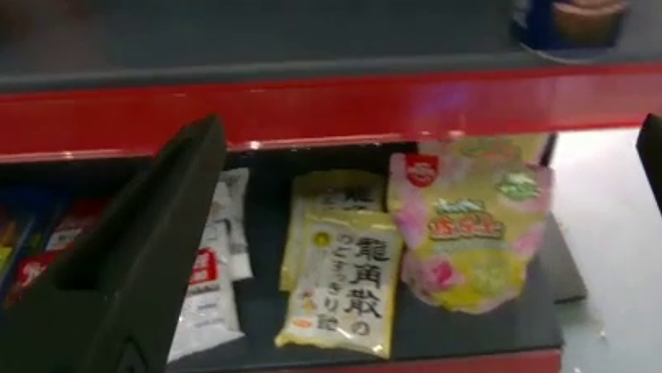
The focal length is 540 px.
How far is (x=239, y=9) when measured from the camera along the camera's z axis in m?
0.365

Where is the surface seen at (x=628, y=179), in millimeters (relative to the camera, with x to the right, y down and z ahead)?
(861, -17, 1478)

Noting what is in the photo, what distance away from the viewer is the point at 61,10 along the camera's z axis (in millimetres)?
381

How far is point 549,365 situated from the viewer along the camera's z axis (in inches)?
25.16

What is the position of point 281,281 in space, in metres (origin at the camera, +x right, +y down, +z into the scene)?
(-0.060, 0.119, 0.701)

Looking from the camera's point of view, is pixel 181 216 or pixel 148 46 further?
pixel 148 46

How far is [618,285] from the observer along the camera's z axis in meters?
1.270

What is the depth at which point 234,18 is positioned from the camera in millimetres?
356

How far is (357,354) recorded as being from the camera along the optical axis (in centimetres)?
64.1

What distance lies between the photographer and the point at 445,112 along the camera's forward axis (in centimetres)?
30.8

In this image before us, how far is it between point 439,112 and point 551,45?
0.242ft

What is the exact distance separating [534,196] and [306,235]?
1.001 ft

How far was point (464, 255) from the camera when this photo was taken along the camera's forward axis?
605 millimetres

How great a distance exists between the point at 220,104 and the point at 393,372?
446mm

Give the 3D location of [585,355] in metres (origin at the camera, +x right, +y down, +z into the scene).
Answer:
(0.572, 0.381, 1.180)

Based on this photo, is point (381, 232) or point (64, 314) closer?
point (64, 314)

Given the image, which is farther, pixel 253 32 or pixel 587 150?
pixel 587 150

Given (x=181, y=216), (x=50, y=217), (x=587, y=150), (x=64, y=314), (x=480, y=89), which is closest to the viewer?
(x=64, y=314)

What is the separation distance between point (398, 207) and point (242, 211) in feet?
0.882

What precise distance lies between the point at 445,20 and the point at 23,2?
29.8cm

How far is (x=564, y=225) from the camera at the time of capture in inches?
54.92

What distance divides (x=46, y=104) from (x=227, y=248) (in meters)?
0.420

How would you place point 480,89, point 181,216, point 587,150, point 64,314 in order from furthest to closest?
1. point 587,150
2. point 480,89
3. point 181,216
4. point 64,314
